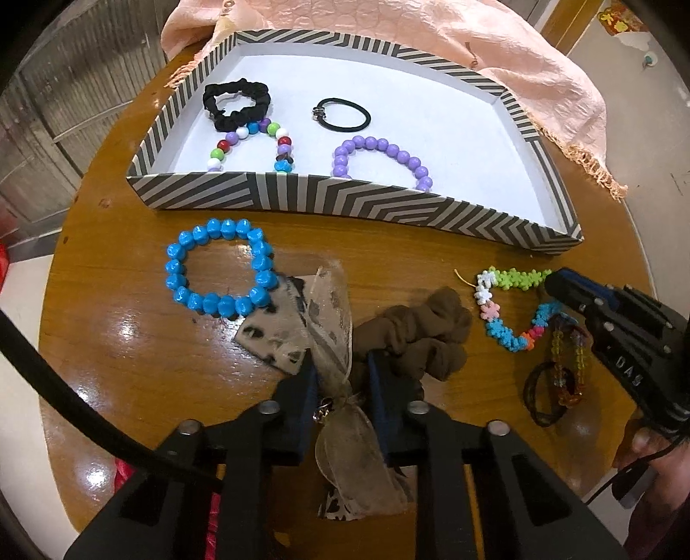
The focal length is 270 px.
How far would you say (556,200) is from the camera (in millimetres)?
178

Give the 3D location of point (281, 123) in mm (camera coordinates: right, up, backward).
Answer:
(-49, 126, -169)

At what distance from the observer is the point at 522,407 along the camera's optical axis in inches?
5.46

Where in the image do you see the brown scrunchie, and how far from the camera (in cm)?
(418, 336), 12.0 cm

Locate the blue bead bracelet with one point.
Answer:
(220, 267)

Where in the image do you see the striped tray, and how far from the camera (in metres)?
(345,203), 0.137 metres

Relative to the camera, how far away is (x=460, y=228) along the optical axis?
158 millimetres

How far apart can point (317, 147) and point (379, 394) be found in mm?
161

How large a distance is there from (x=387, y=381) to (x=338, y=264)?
0.075 meters

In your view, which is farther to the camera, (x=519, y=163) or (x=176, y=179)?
(x=519, y=163)

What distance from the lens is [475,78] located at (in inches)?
8.42

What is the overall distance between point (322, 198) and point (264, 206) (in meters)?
0.035

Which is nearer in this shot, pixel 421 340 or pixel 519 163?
pixel 421 340

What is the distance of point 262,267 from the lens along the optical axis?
131 mm

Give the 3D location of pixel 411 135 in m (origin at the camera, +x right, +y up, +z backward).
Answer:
(0.054, 0.126, -0.187)

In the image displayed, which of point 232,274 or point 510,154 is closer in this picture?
point 232,274

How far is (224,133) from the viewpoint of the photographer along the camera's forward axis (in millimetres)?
159

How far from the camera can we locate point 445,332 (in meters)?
0.124

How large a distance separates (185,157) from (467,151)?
231mm

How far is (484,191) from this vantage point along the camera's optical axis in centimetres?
18.5
